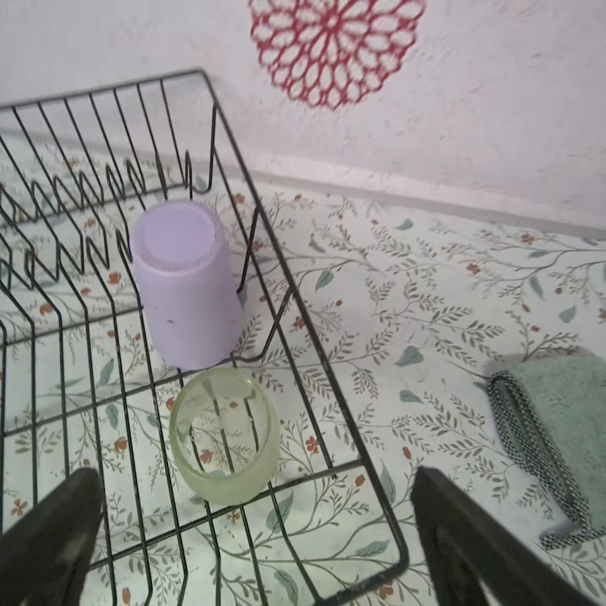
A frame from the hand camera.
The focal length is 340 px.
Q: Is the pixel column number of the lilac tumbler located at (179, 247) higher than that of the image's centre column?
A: no
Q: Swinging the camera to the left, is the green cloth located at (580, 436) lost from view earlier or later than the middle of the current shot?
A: earlier
